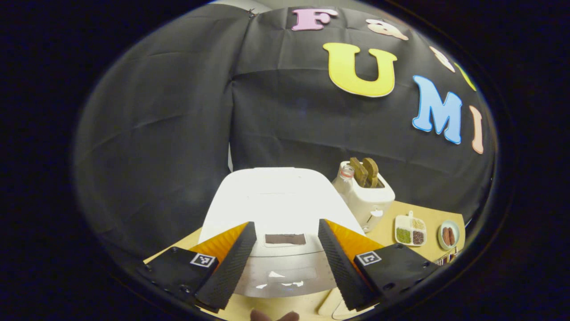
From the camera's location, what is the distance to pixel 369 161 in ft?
1.235

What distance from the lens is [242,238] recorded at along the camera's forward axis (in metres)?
0.109

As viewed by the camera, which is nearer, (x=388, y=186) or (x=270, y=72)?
(x=388, y=186)

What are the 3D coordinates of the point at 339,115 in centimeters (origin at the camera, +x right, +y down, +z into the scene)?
(23.4, -23.6, 56.0)

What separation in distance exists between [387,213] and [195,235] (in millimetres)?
719

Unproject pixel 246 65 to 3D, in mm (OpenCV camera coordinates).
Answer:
(-225, -630, 610)

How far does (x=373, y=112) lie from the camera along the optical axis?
487 mm

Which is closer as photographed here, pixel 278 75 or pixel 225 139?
pixel 278 75

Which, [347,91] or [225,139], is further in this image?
[225,139]

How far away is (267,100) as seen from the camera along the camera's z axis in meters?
0.661

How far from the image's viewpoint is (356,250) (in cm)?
7.9

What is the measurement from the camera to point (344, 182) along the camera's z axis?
0.354 meters

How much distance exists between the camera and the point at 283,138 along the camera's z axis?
2.316 ft

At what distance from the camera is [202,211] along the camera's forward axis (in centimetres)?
72.1

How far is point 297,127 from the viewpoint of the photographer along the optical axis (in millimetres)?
658

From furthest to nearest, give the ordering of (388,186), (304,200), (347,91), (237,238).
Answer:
(347,91), (388,186), (304,200), (237,238)

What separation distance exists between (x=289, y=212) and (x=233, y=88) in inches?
32.20

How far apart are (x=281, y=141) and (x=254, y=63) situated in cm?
53.6

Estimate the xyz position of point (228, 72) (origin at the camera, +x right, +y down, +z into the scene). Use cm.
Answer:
(-33.3, -59.7, 61.9)

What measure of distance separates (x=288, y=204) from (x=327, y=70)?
635 mm

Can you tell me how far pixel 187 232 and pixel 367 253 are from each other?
3.181 ft

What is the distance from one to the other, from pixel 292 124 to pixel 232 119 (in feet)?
1.260

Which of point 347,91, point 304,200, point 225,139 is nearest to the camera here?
point 304,200
